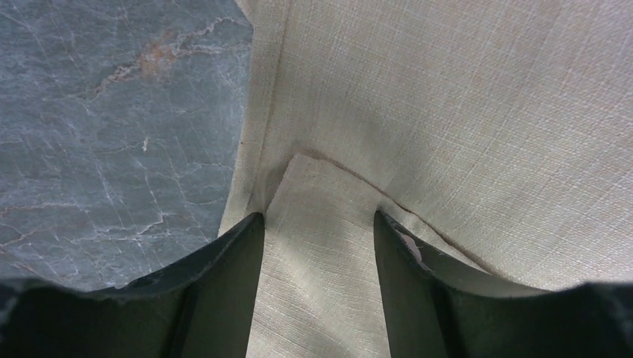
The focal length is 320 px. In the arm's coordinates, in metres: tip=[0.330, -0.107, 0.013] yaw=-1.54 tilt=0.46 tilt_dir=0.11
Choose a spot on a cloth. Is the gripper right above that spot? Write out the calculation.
Cloth: at (457, 98)
Where the gripper would land: (317, 217)
Offset right in the image ≈ 0.055 m
Offset up in the image ≈ 0.055 m
Image right, in the arm's axes = (cos(yaw), sin(yaw)) = (cos(-1.54), sin(-1.54)) = (0.031, -1.000)
Image up, in the arm's axes = (-sin(yaw), cos(yaw)) = (1.000, 0.031)
Move = offset right * image right + offset up * image up = 0.055 * (0.031, -1.000) + 0.055 * (1.000, 0.031) = (0.057, -0.053) m
Goal = tip + move = (0.330, -0.107) + (0.057, -0.053) = (0.387, -0.160) m
Distance to move = sqrt(0.057^2 + (-0.053)^2) = 0.078 m
Lined up (within 0.02 m)? 0.078 >= 0.02, so no
